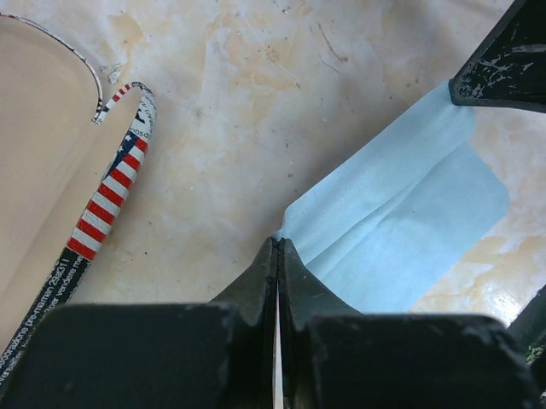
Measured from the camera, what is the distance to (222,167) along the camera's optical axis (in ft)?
0.604

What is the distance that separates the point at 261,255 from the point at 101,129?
116 millimetres

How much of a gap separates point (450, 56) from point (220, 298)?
192 mm

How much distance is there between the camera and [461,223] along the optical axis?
0.193 meters

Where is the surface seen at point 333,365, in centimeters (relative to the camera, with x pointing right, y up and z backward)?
(0.5, -1.5, -3.0)

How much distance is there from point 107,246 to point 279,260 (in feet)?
0.367

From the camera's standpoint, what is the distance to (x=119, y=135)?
0.579 ft

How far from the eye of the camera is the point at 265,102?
0.185m

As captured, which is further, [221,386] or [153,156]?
[153,156]

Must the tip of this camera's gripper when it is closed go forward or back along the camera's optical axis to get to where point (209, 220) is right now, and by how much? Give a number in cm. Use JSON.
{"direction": "forward", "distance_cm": 3.5}

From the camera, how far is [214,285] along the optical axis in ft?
0.605

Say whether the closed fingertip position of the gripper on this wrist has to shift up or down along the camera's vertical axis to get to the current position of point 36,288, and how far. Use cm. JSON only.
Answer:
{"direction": "down", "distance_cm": 2.6}

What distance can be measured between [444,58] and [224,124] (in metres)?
0.133

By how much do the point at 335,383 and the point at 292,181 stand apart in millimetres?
160

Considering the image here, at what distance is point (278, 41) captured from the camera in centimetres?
18.6

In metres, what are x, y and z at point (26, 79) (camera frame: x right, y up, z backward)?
(-0.132, 0.066, -0.174)

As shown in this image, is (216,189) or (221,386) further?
(216,189)

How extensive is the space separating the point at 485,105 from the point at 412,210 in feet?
0.216

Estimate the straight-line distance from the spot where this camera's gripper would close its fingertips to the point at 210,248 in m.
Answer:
0.052

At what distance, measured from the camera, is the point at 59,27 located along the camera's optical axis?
178mm

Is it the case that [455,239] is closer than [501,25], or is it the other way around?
[501,25]

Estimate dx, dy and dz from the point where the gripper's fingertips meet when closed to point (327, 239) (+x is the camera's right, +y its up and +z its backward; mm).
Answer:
(24, 2, -17)

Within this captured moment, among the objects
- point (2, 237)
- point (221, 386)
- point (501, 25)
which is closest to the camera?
point (221, 386)

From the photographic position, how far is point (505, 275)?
7.68 inches

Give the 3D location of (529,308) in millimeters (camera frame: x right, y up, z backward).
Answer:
(151, -62, -197)

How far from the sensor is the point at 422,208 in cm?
19.1

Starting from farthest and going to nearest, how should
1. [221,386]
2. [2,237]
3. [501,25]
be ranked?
[2,237] → [501,25] → [221,386]
